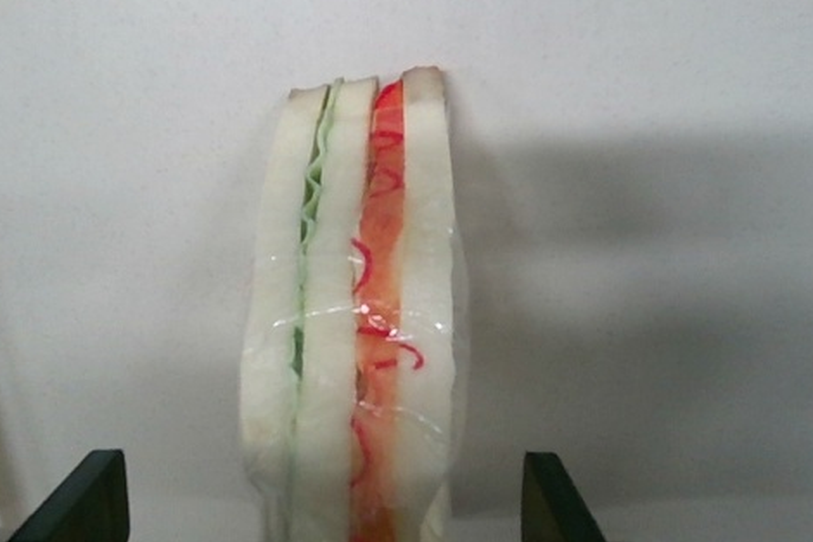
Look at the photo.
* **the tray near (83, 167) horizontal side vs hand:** left
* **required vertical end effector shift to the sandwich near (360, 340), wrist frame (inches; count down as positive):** -1.4
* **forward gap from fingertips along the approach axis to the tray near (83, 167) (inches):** 2.7
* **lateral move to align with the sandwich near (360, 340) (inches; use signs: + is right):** 0.3
